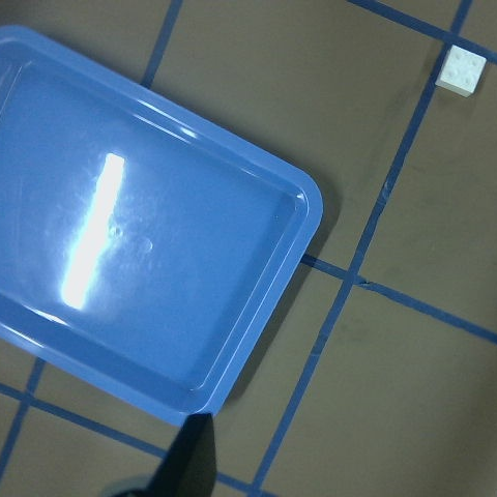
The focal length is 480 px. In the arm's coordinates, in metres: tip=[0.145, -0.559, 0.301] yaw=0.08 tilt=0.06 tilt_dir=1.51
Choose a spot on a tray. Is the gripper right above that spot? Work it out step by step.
Tray: pixel (150, 237)
Where the gripper would land: (333, 292)
Offset right in the picture ≈ -0.173 m
Offset up in the picture ≈ 0.057 m
Picture right, in the arm's axes = (cos(yaw), sin(yaw)) = (cos(0.08), sin(0.08)) = (0.997, 0.080)
Picture up, in the arm's axes = (-sin(yaw), cos(yaw)) = (-0.080, 0.997)
Move = offset right × picture right + offset up × picture up = -0.173 × (0.997, 0.080) + 0.057 × (-0.080, 0.997) = (-0.177, 0.043) m
Goal = tip + move = (0.145, -0.559) + (-0.177, 0.043) = (-0.032, -0.516) m
Distance to move = √((-0.177)² + 0.043²) = 0.182 m
Lined up (within 0.02 m)? 0.182 ≥ 0.02, so no
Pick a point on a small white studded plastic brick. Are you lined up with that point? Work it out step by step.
Small white studded plastic brick: pixel (463, 66)
Where the gripper would land: (333, 292)
Offset right in the picture ≈ 0.118 m
Offset up in the picture ≈ 0.201 m
Picture right, in the arm's axes = (cos(yaw), sin(yaw)) = (cos(0.08), sin(0.08)) = (0.997, 0.080)
Picture up, in the arm's axes = (-sin(yaw), cos(yaw)) = (-0.080, 0.997)
Move = offset right × picture right + offset up × picture up = 0.118 × (0.997, 0.080) + 0.201 × (-0.080, 0.997) = (0.102, 0.210) m
Goal = tip + move = (0.145, -0.559) + (0.102, 0.210) = (0.247, -0.349) m
Distance to move = √(0.102² + 0.210²) = 0.233 m
Lined up (within 0.02 m)? 0.233 ≥ 0.02, so no
